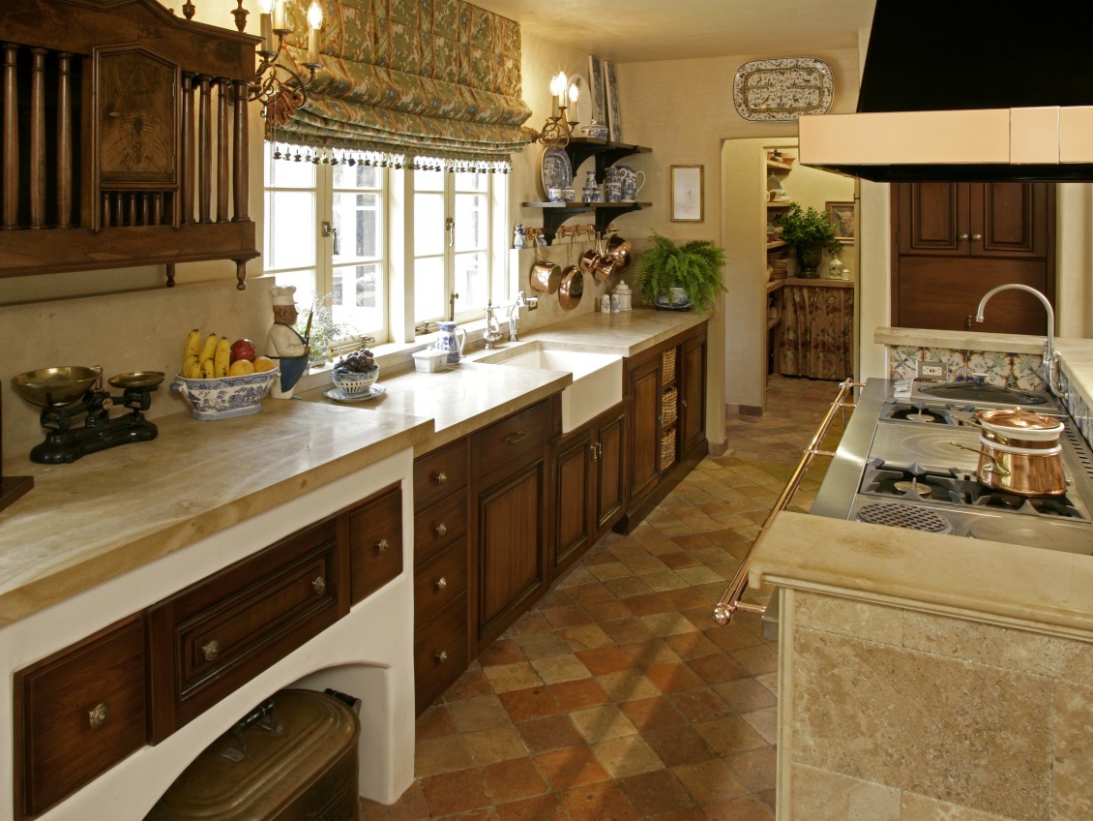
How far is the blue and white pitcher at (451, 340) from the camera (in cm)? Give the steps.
Edges: (449, 320), (449, 365)
Actual span: about 18.2 cm
Apparent span = 365 - 320 = 45 px
Focal length: about 1020 px
Distance from the camera = focal length * actual span / apparent span = 1020 * 18.2 / 45 = 412.5 cm
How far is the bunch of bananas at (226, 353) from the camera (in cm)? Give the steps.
Edges: (183, 351), (276, 367)
Actual span: about 26.6 cm
Apparent span = sqrt((276 - 183)^2 + (367 - 351)^2) = 94 px
Distance from the camera = focal length * actual span / apparent span = 1020 * 26.6 / 94 = 288.6 cm
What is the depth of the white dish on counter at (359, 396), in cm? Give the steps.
Edges: (324, 396), (385, 391)
Actual span: about 20.3 cm
Apparent span = sqrt((385 - 324)^2 + (396 - 391)^2) = 61 px
Distance from the camera = focal length * actual span / apparent span = 1020 * 20.3 / 61 = 339.4 cm
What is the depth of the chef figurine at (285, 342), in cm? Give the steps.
Edges: (287, 286), (287, 398)
Actual span: about 34.9 cm
Apparent span = 398 - 286 = 112 px
Distance from the camera = focal length * actual span / apparent span = 1020 * 34.9 / 112 = 317.8 cm
